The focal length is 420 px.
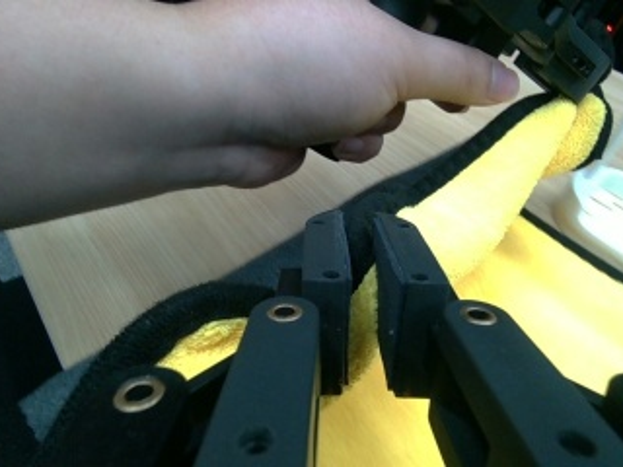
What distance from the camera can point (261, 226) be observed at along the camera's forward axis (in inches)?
9.86

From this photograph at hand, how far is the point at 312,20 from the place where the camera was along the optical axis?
0.413 ft

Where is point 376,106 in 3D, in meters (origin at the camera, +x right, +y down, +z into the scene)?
(0.022, -0.044, 0.145)

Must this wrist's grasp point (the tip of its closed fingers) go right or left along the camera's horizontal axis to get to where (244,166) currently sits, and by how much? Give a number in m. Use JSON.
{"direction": "left", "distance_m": 0.035}

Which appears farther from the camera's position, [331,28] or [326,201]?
[326,201]

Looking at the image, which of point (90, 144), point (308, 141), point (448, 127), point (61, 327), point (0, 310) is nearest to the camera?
point (90, 144)

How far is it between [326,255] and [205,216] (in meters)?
0.178

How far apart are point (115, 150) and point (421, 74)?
0.343 feet

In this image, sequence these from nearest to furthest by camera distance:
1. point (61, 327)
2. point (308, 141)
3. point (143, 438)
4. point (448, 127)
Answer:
point (143, 438)
point (308, 141)
point (61, 327)
point (448, 127)

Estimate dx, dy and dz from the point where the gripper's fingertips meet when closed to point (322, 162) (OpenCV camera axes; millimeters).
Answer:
(-4, -56, 187)

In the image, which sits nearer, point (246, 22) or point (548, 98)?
point (246, 22)

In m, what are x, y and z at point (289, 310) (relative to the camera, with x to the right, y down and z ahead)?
(-0.004, 0.013, 0.072)

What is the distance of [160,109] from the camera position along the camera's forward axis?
0.113 metres

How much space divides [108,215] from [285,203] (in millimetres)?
103

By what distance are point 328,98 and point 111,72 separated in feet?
0.201

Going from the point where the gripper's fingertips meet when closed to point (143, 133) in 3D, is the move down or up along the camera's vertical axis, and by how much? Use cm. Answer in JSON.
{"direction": "up", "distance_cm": 3.4}

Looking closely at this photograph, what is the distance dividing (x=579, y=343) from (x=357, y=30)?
0.190 meters

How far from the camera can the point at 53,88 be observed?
0.098 m

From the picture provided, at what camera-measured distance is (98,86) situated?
0.103m

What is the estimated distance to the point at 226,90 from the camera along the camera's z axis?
0.120 m

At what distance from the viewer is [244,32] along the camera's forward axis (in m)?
0.119

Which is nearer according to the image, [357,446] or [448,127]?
[357,446]

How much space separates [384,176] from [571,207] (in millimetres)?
122

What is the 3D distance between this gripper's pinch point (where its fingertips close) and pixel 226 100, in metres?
0.058

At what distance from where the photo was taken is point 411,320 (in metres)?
0.077

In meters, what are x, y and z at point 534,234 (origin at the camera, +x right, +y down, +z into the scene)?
(0.143, 0.001, 0.267)

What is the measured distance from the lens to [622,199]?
284mm
